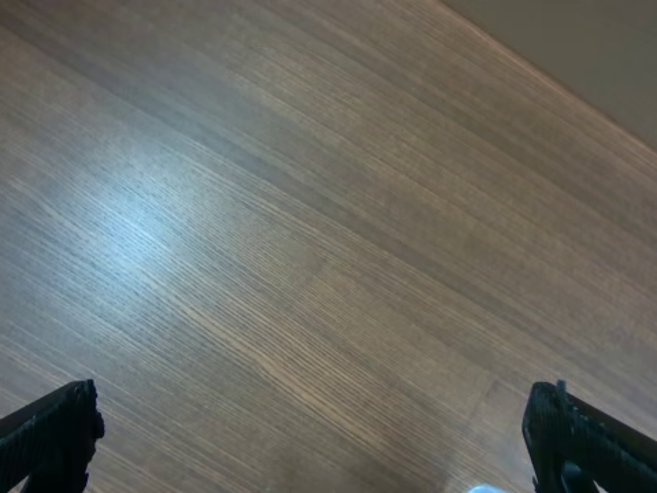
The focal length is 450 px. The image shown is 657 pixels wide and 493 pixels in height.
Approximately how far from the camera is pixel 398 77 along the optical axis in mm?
411

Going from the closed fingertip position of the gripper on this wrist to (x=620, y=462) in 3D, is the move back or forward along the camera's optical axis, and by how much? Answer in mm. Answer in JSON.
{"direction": "back", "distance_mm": 27}

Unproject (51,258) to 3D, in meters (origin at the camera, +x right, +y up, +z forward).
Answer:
(-0.206, -0.009, 0.321)

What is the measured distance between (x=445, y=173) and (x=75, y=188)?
30.5cm

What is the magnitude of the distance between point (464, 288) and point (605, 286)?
133 mm

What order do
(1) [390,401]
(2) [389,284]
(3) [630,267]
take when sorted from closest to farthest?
(1) [390,401] → (2) [389,284] → (3) [630,267]

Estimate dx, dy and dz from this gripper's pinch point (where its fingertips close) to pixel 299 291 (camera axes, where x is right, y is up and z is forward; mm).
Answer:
(-19, -1, 253)

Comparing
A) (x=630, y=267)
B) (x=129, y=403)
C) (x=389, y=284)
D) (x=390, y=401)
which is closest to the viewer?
(x=129, y=403)

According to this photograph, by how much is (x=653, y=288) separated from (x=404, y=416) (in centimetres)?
26.0

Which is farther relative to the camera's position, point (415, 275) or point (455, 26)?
point (455, 26)

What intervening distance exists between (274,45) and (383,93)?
0.354ft

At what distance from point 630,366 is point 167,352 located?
38.0 cm

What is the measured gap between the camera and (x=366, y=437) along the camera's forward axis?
1.083 ft

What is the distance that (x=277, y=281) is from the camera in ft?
1.137

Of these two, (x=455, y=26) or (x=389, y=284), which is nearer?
(x=389, y=284)

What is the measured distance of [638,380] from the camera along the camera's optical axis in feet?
1.249

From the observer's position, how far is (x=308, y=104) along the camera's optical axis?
15.33 inches

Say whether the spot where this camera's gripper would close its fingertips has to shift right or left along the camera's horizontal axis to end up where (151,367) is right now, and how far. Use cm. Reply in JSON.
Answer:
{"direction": "left", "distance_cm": 12.4}

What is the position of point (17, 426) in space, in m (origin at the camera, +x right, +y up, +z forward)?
(-0.051, -0.029, 0.070)

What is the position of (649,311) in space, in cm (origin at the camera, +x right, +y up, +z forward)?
(28.4, -5.7, 39.8)

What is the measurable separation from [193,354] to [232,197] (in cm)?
12.5

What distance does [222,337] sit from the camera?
0.329 metres

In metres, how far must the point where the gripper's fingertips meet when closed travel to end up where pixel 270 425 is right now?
0.248

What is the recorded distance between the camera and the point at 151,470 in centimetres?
30.0

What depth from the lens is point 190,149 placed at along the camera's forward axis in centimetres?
36.1

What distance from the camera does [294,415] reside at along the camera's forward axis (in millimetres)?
325

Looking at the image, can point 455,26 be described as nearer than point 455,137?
No
